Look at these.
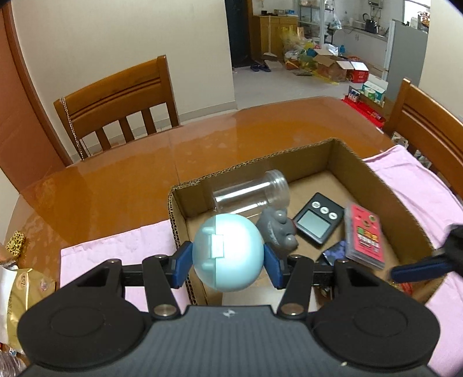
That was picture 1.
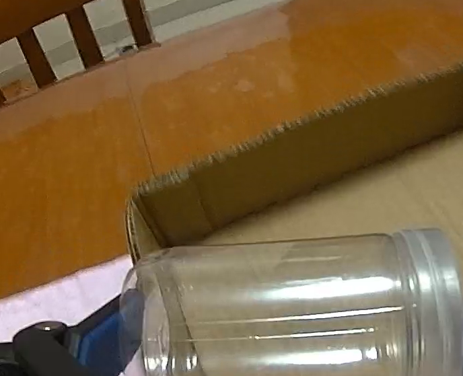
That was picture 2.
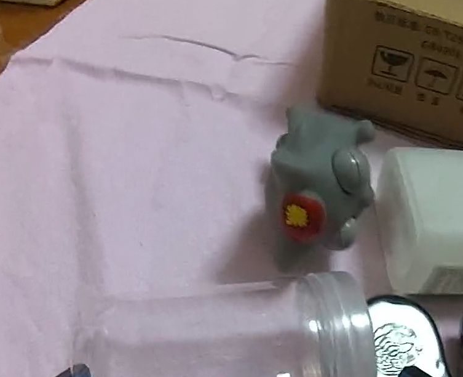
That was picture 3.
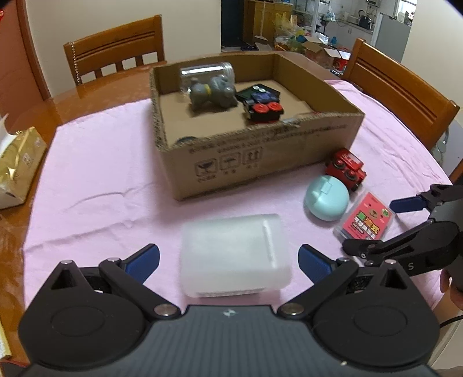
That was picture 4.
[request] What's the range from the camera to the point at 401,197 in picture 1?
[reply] approximately 0.287 m
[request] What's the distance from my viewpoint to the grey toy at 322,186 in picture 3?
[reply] approximately 0.162 m
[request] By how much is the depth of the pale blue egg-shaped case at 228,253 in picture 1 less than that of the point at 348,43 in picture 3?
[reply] 0.096 m
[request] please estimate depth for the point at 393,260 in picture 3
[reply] approximately 0.179 m
